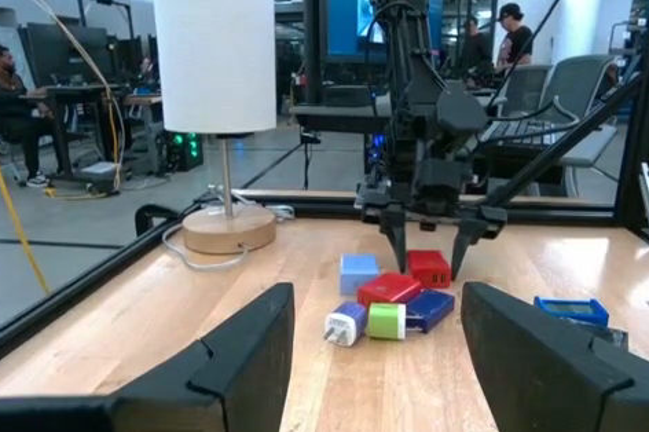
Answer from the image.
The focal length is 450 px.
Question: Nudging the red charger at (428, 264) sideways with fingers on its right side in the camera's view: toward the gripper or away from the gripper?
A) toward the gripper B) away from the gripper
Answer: A

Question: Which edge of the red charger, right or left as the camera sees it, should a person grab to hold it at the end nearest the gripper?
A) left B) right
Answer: A

